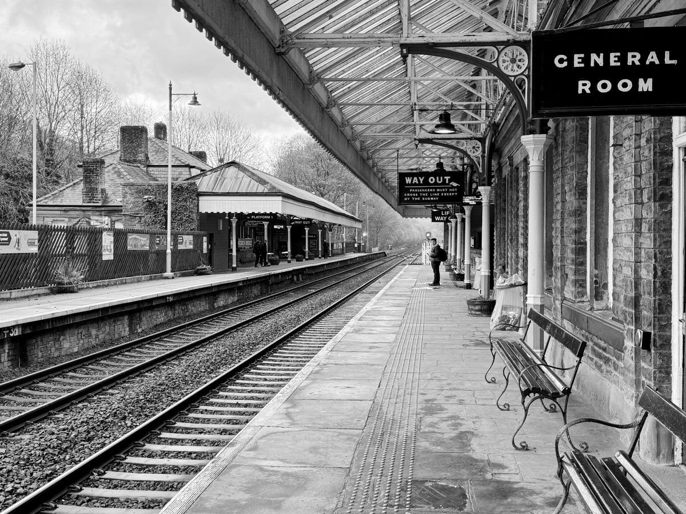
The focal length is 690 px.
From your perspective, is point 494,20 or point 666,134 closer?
point 666,134

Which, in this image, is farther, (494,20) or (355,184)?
(355,184)

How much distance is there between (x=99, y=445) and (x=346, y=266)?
41.1 metres

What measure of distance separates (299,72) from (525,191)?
14.0ft

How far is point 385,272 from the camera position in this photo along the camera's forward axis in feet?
127

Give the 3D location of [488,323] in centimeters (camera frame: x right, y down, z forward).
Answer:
(272, 125, 1299)

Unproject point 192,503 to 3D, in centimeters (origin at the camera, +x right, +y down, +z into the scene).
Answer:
(-86, 140, 395)

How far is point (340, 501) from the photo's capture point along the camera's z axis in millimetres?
3963

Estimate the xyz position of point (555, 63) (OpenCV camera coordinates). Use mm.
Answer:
(1045, -949, 3408)

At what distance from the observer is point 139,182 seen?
97.3 ft

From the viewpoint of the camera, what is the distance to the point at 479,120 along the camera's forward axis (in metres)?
13.5

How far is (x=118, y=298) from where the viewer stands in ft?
48.6

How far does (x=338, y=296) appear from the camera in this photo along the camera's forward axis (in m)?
22.9

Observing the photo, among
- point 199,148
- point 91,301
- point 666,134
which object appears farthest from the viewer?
point 199,148

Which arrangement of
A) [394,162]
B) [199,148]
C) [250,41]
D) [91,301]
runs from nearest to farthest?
[250,41], [91,301], [394,162], [199,148]

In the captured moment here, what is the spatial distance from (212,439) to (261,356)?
447 cm

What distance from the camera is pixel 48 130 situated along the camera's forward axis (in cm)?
4122

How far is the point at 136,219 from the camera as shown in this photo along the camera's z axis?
28.4 meters

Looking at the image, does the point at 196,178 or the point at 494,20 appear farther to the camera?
the point at 196,178

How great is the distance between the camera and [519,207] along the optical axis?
11281mm

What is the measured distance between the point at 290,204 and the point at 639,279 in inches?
964

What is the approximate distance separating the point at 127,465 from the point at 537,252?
4814 mm

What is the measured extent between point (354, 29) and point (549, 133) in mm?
2939
